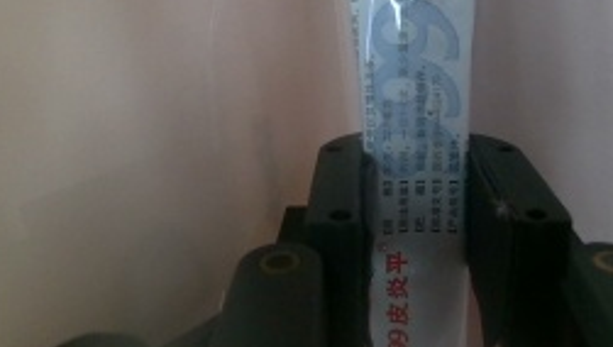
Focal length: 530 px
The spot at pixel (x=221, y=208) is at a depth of one hundred fifty-six millimetres.
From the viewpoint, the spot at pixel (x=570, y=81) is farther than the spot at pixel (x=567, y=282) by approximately thirty-four millimetres.
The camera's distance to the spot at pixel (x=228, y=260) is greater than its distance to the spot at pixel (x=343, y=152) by sixty-six millimetres.
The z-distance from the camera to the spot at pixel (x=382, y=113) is eighty-nine millimetres.
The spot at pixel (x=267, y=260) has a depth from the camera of seventy-five millimetres.
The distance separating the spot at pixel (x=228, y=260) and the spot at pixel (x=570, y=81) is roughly one hundred five millimetres.
